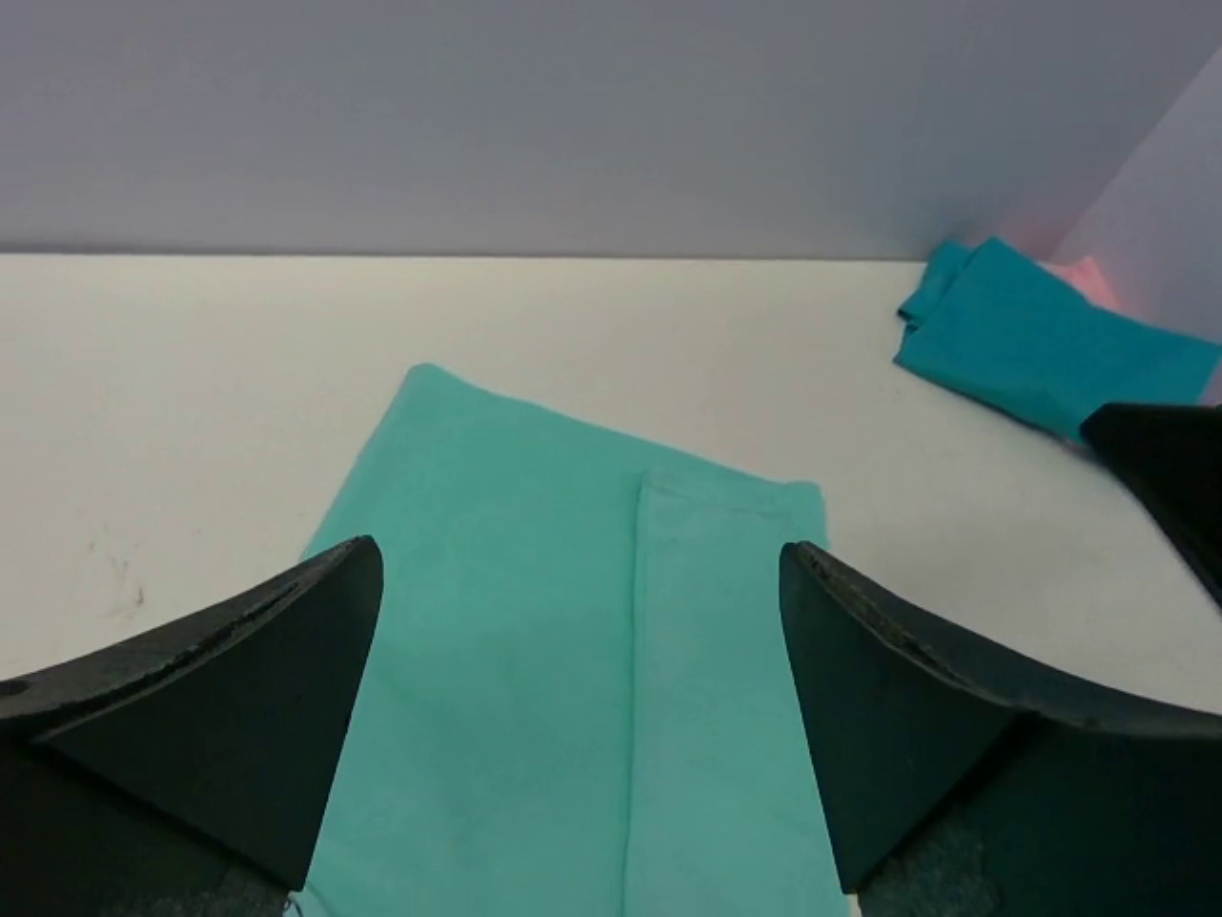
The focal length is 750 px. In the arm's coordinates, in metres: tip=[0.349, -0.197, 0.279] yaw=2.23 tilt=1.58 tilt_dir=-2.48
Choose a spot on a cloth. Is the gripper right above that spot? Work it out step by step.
Cloth: at (485, 797)
Going straight down, the gripper lands at: (472, 857)
Error right in the image ≈ 0.004 m
Error up in the image ≈ 0.028 m
Image right, in the arm's axes = (cos(yaw), sin(yaw)) = (cos(2.23), sin(2.23)) = (-0.612, 0.790)
Image up, in the arm's axes = (-sin(yaw), cos(yaw)) = (-0.790, -0.612)
Move = error right * image right + error up * image up = 0.004 * (-0.612, 0.790) + 0.028 * (-0.790, -0.612) = (-0.025, -0.014) m
New position = tip + move = (0.349, -0.197) + (-0.025, -0.014) = (0.324, -0.211) m
Length of the move = sqrt((-0.025)^2 + (-0.014)^2) = 0.029 m
Lined up (within 0.02 m)? 0.029 >= 0.02, so no
